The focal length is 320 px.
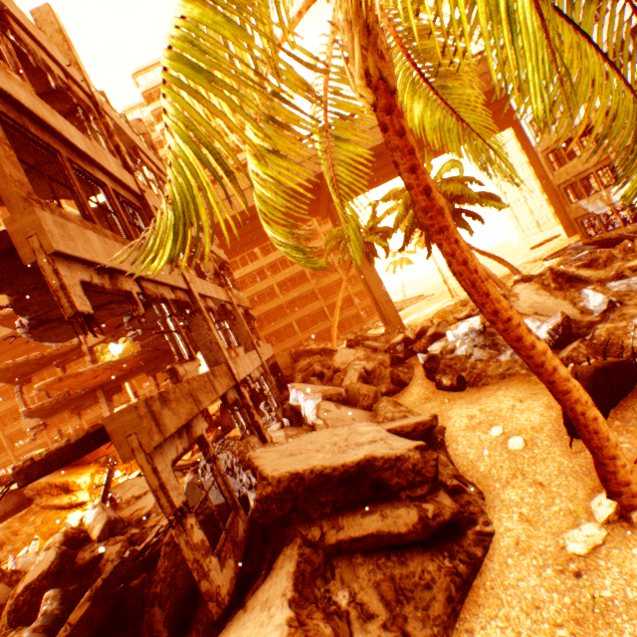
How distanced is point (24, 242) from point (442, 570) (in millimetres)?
7331

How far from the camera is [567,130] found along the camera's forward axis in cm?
284

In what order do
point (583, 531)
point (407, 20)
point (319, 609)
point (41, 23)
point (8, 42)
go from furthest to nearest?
point (41, 23) > point (8, 42) > point (583, 531) > point (319, 609) > point (407, 20)

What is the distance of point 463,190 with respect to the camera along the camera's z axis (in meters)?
22.4

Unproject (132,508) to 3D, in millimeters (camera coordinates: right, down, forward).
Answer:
(-6051, 6181, 10383)

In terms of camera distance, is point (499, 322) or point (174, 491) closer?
point (499, 322)

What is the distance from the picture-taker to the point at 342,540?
16.0 feet

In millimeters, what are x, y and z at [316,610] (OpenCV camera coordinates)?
(-31, 3622, 3949)

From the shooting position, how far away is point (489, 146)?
13.0ft

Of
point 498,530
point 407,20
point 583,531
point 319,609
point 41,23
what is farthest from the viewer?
point 41,23

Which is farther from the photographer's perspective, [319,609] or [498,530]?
[498,530]

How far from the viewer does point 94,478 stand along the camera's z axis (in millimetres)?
17031

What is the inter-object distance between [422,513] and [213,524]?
12.4 feet

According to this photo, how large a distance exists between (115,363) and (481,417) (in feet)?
57.5

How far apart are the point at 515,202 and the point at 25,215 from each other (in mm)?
90976

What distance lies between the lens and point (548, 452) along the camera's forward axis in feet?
18.7

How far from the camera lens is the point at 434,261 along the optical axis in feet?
119

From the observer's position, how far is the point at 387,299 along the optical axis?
32.2 meters

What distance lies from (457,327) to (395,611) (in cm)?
914

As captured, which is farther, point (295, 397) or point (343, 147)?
point (295, 397)

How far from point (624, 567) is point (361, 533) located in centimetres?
316

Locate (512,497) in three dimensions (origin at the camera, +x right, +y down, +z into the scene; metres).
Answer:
(3.19, 2.94, 5.24)

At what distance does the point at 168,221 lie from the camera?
1718mm
